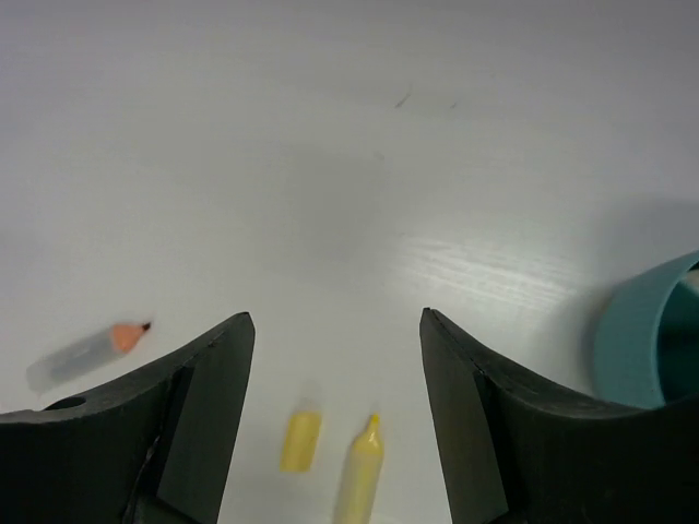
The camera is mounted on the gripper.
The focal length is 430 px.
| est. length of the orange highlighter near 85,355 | 108 mm |
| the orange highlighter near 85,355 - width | 26 mm |
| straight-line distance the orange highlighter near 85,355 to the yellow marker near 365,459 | 233 mm |
